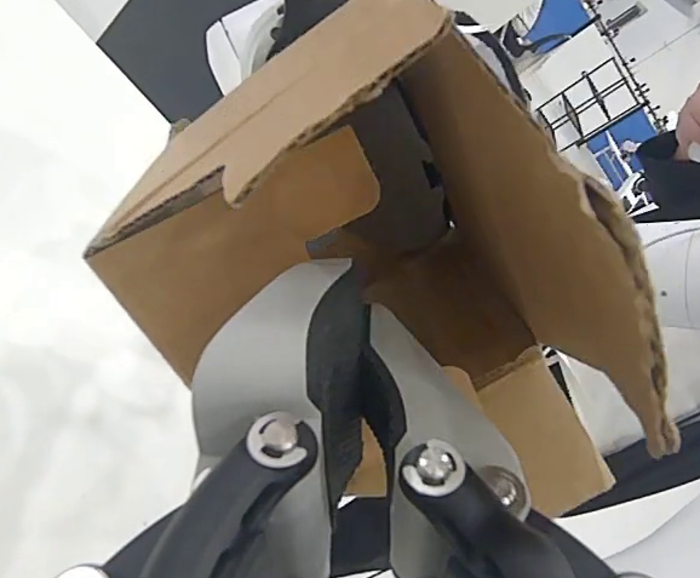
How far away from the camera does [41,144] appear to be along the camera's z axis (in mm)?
549

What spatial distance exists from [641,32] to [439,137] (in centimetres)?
769.4

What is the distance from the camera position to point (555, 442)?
0.493 feet

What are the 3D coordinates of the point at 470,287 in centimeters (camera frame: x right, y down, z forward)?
(3.6, 0.0, 17.5)

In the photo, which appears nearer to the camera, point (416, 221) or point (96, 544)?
point (416, 221)

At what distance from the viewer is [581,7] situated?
5.535 m

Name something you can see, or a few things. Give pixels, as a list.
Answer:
- carton [501,201]

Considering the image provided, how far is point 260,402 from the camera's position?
9.7cm

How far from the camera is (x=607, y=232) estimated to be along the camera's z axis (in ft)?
0.281

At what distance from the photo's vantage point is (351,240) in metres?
0.191

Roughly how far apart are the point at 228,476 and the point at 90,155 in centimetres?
58.6

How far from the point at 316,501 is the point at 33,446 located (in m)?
0.412

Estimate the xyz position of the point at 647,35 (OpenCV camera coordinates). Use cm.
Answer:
(334.2, -285.0, 646.7)

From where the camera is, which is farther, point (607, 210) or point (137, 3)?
point (137, 3)

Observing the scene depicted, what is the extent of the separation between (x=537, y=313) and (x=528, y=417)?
0.094 feet

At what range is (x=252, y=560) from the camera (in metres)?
0.078

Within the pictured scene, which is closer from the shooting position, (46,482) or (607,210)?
(607,210)

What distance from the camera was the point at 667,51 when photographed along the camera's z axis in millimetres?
6310
